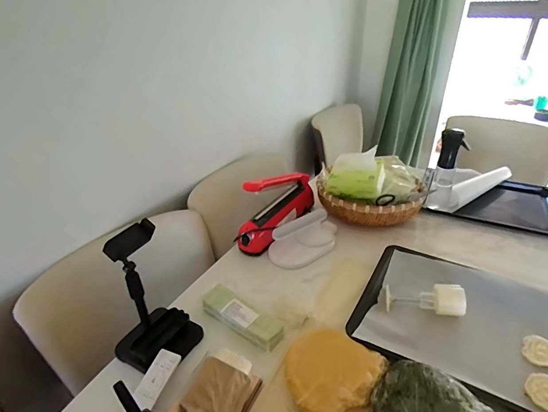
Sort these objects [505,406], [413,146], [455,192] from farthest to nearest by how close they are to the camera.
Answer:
[413,146]
[455,192]
[505,406]

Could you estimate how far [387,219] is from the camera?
916 mm

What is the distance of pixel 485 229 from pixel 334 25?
3.423ft

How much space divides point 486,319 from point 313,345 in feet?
1.173

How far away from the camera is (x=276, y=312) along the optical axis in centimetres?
69.3

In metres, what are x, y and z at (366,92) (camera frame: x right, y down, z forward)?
(0.532, -0.651, 1.977)

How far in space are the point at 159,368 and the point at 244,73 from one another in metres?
1.007

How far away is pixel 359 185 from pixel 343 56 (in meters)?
1.005

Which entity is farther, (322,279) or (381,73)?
(381,73)

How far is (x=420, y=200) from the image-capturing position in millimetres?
915

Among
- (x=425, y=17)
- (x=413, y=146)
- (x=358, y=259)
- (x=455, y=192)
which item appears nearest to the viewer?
(x=358, y=259)

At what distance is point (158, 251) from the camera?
0.837m

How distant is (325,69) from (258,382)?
1.353 metres

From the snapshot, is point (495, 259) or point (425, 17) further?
point (425, 17)

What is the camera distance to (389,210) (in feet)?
2.896

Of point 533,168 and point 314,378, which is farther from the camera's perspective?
point 533,168

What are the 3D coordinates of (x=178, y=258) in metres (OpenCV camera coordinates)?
(-0.241, 0.133, 0.873)

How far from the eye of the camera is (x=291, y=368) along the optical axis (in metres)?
0.575

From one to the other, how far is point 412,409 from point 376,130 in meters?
1.650

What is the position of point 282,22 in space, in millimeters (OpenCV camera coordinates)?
(32, -683, 1289)

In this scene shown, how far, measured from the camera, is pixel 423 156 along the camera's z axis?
191.2 cm

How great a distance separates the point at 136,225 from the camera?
0.559 meters

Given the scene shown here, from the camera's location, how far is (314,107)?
1.565 metres
